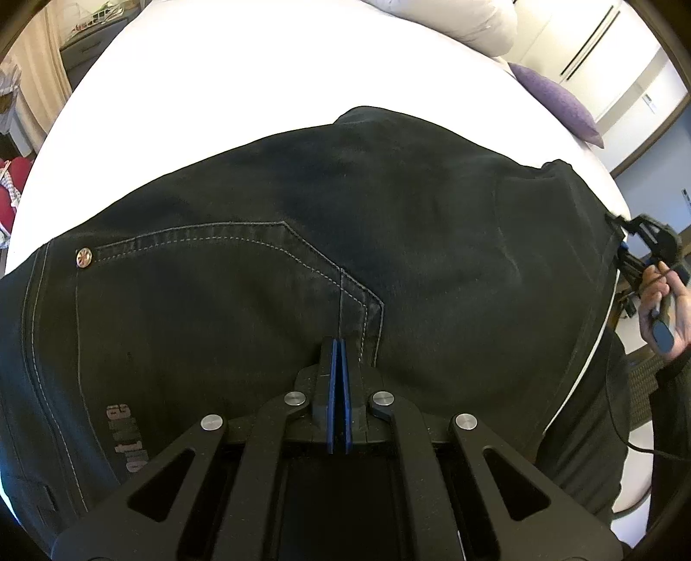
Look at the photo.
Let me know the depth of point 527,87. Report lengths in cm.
62.5 cm from the camera.
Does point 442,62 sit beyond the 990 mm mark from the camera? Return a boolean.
False
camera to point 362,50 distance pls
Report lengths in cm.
About 33.9 cm from the camera.
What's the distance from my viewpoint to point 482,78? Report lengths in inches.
Looks like 18.5 in.
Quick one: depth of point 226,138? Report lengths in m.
About 0.190 m.
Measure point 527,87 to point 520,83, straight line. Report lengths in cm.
Roughly 3.4 cm in a straight line.
